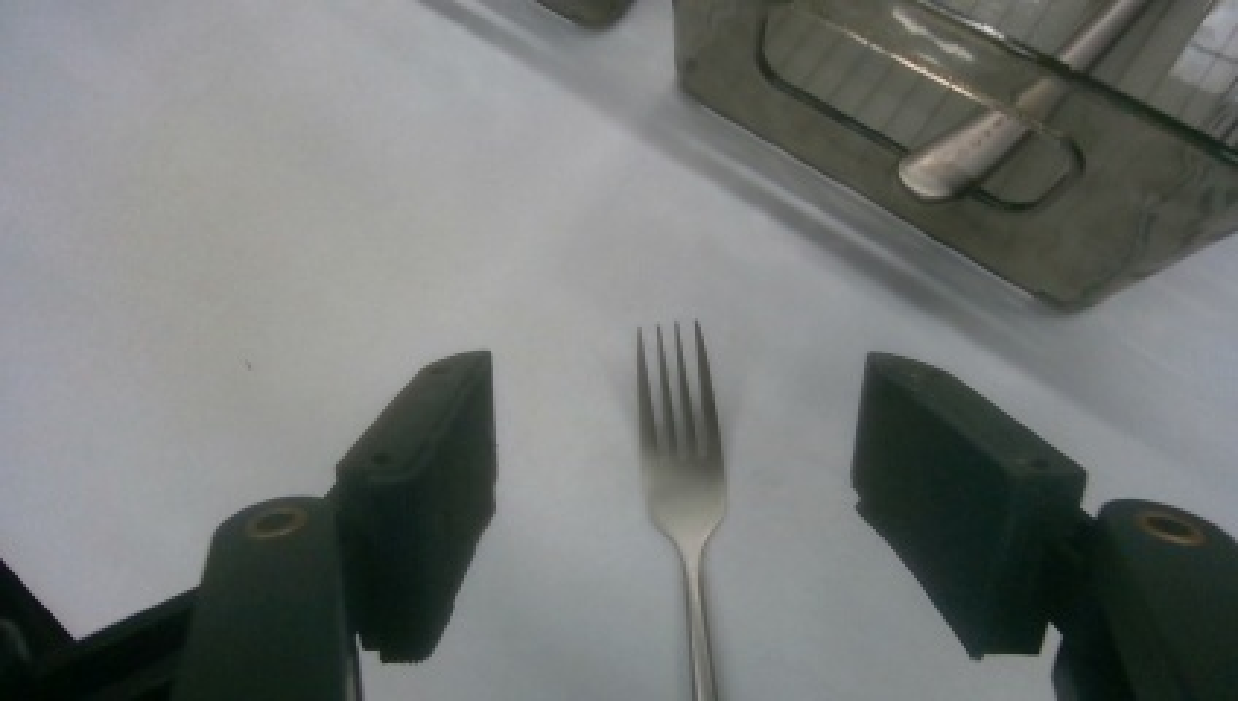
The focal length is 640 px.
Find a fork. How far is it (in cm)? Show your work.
Location: (687, 483)
Endpoints: (653, 516), (725, 509)
Size in pixels = sqrt((725 - 653)^2 + (516 - 509)^2) = 72 px
Actual size ≈ 2.1 cm
Depth = focal length * actual size / size in pixels = 640 * 2.1 / 72 = 18.7 cm
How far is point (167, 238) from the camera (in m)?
0.230
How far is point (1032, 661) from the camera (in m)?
0.166
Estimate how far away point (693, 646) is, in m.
0.177
